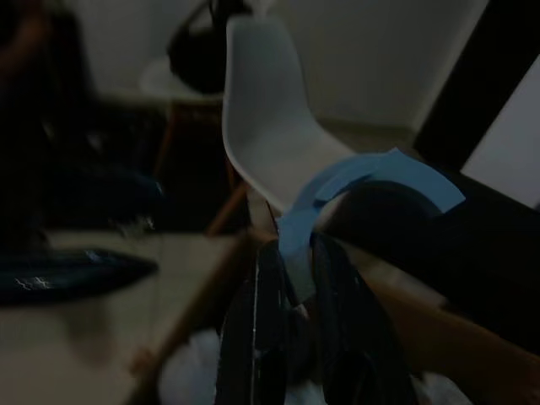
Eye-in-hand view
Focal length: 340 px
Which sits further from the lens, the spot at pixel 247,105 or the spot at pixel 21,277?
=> the spot at pixel 247,105
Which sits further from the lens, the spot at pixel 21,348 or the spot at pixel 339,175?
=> the spot at pixel 21,348
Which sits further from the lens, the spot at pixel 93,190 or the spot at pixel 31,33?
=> the spot at pixel 31,33
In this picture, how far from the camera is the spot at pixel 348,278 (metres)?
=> approximately 0.083 m
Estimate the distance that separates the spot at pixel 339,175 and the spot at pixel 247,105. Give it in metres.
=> approximately 0.895 m
